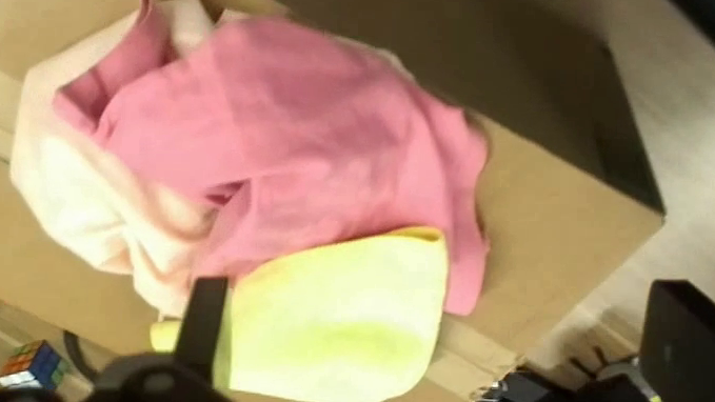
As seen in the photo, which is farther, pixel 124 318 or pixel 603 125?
pixel 124 318

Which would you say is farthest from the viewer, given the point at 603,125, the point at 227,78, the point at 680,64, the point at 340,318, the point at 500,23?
the point at 680,64

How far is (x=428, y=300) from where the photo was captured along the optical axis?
18.70 inches

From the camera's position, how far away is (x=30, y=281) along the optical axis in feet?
2.00

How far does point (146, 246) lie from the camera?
46.5cm

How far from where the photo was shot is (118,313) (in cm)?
62.0

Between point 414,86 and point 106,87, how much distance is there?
0.17 meters

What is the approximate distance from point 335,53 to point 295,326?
16.9cm

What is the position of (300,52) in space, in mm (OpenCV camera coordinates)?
(-30, -76, 393)

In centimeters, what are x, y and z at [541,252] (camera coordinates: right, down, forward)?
(12.4, 3.5, 53.5)

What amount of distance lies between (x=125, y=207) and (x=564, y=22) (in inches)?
17.43

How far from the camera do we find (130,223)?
0.46m

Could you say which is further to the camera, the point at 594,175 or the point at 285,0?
the point at 594,175

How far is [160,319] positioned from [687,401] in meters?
0.51

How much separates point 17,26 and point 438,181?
28.3cm

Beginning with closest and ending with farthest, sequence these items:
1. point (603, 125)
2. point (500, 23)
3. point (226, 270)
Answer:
point (226, 270)
point (603, 125)
point (500, 23)

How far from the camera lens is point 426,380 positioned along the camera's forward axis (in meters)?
0.62

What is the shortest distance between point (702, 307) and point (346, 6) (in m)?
0.38

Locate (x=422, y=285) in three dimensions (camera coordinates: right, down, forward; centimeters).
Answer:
(3.8, 5.1, 46.9)

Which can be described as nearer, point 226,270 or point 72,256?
point 226,270

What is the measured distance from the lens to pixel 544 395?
98.5 centimetres

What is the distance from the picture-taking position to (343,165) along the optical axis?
391 mm

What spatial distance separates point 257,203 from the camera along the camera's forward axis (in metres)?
0.38
